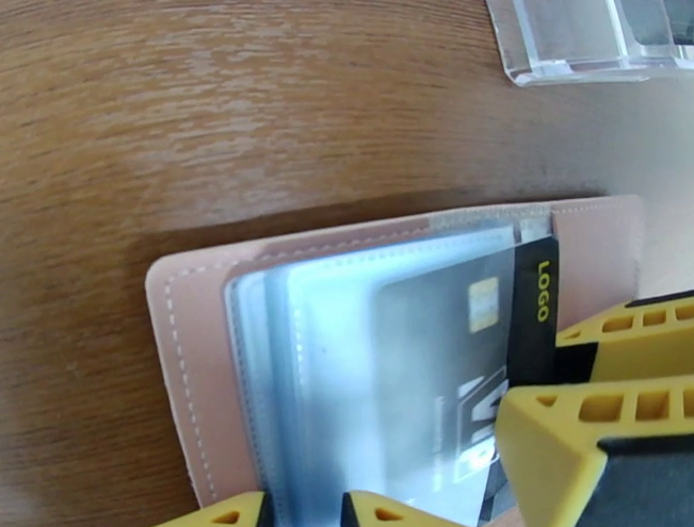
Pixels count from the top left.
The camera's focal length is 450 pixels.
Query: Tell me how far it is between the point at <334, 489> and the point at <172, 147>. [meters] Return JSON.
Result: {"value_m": 0.075}
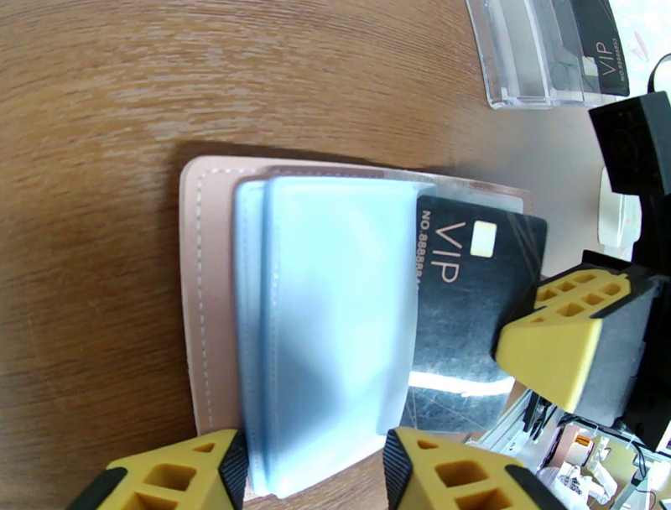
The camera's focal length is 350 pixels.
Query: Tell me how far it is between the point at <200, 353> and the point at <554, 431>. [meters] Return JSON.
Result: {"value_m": 0.767}
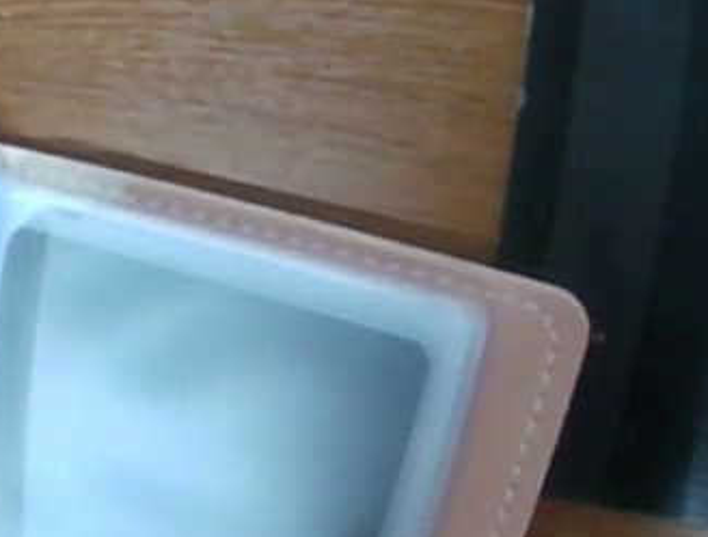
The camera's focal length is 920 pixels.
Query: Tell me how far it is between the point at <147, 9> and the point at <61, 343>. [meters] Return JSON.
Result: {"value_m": 0.042}
